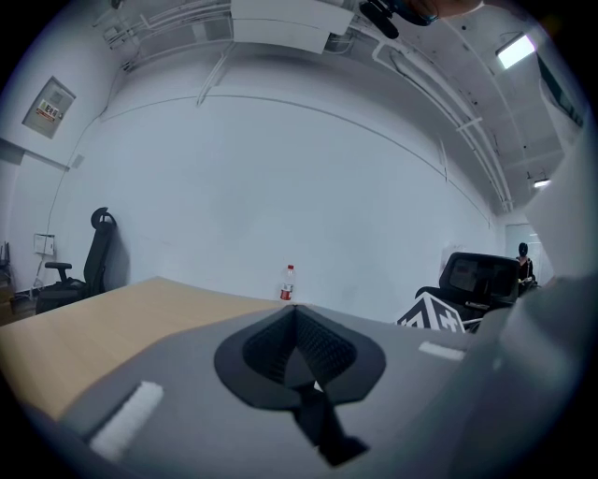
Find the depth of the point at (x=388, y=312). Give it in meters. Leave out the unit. 0.949
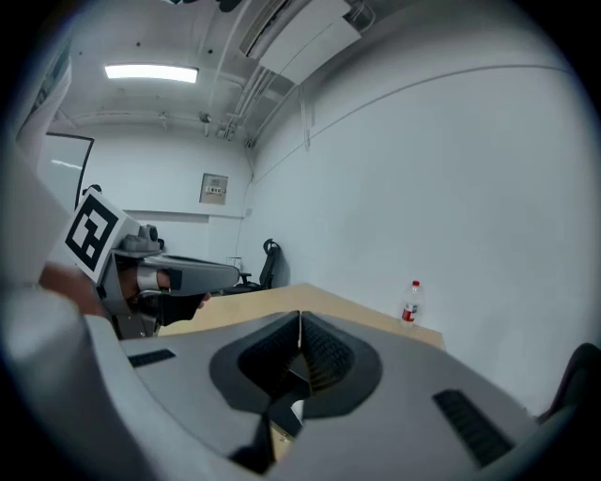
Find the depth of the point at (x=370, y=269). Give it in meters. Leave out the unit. 0.768
